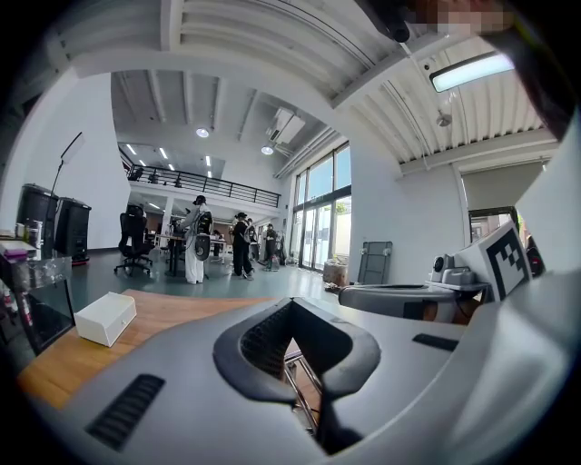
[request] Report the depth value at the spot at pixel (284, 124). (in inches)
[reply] 165.3 in or so.
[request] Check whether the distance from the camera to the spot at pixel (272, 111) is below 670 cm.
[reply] Yes
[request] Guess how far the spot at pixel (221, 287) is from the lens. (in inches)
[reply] Roughly 83.3 in from the viewpoint.
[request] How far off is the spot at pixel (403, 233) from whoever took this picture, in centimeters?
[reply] About 204.9 cm.
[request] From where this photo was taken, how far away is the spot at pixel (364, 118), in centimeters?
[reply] Its depth is about 136.7 cm.
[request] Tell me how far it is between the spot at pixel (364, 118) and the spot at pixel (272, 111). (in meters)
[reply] Roughly 4.615 m in a straight line.
